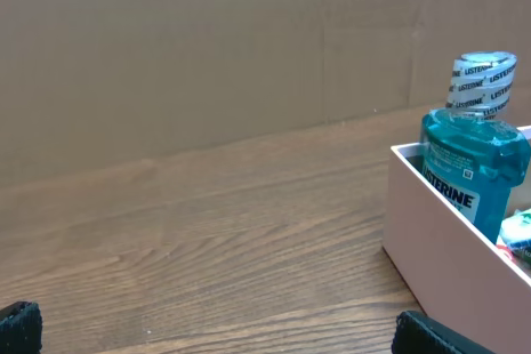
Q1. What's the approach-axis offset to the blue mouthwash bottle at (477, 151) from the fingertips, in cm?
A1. 15 cm forward.

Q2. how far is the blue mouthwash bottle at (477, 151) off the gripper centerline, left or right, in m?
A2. I'd say 0.16 m right.

